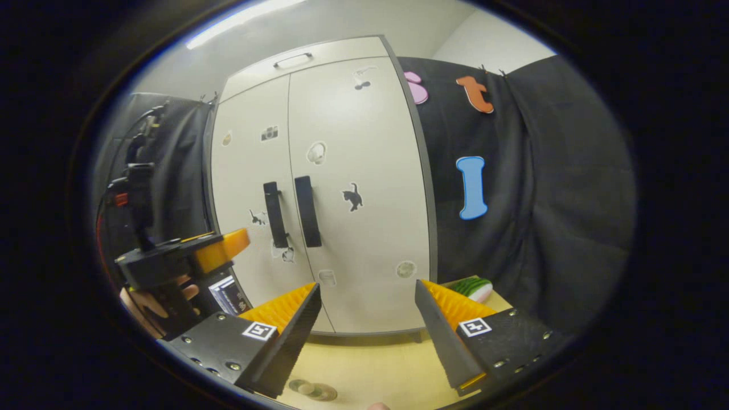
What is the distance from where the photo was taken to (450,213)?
0.697 meters

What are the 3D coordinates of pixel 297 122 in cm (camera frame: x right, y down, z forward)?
(-14.2, -20.7, 32.3)

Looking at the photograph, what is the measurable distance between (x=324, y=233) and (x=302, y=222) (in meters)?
0.056

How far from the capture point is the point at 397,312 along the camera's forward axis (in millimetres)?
371

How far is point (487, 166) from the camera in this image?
649mm

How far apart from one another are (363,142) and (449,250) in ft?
2.137

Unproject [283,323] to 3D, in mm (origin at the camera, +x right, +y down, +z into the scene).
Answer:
(-48, 76, 79)

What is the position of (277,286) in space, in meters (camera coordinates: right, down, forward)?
(-0.222, 0.218, 0.381)

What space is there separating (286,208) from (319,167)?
0.116 meters

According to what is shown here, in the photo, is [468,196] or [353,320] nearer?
[353,320]

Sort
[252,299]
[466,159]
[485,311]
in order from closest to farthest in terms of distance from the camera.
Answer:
[485,311] < [252,299] < [466,159]

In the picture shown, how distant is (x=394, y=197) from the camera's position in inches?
12.97

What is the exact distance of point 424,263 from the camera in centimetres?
34.3

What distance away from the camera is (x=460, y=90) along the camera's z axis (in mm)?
596

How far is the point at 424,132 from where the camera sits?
650 mm

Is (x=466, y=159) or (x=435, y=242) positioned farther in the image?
(x=466, y=159)

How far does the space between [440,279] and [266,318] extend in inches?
33.32

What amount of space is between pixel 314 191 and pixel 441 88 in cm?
78.4

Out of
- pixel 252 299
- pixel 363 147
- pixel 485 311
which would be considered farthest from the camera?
pixel 252 299

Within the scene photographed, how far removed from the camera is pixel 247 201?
0.351 meters

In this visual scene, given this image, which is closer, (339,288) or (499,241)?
(339,288)

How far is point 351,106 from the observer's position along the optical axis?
31.2cm

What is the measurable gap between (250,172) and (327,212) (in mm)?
208
